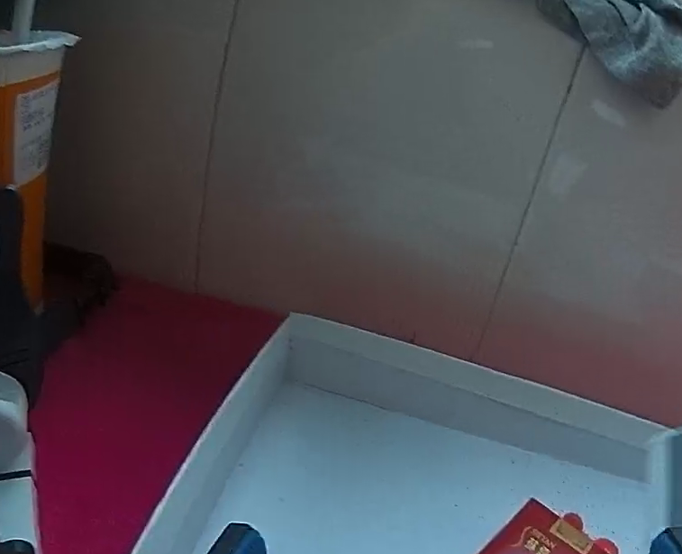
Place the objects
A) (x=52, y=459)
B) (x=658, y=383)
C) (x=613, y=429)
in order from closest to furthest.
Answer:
1. (x=52, y=459)
2. (x=613, y=429)
3. (x=658, y=383)

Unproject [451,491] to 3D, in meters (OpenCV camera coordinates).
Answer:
(0.053, 0.105, 0.254)

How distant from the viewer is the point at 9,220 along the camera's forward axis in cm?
18.7

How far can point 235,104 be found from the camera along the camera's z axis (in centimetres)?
32.6

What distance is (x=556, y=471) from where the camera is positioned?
0.276 metres

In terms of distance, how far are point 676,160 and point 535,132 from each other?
8.6 centimetres

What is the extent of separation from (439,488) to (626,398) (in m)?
0.177

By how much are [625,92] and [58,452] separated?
0.347 metres

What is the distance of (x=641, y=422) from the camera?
0.271 meters

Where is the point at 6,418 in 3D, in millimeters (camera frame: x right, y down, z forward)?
(-142, 48, 196)

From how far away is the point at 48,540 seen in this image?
0.191 m

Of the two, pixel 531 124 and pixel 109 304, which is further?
pixel 109 304

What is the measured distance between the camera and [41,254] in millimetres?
302

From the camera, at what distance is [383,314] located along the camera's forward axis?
0.359m

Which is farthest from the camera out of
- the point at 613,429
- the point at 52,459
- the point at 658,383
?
the point at 658,383

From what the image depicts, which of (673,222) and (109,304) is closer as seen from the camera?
(673,222)

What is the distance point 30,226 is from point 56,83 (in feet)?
0.255

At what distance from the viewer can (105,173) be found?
360mm

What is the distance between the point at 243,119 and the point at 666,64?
0.239 meters

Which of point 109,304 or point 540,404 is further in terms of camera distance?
point 109,304

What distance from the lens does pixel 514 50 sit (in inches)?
11.03

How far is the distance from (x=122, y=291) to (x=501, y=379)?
254mm

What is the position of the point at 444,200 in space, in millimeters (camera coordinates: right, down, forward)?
(59, -46, 322)
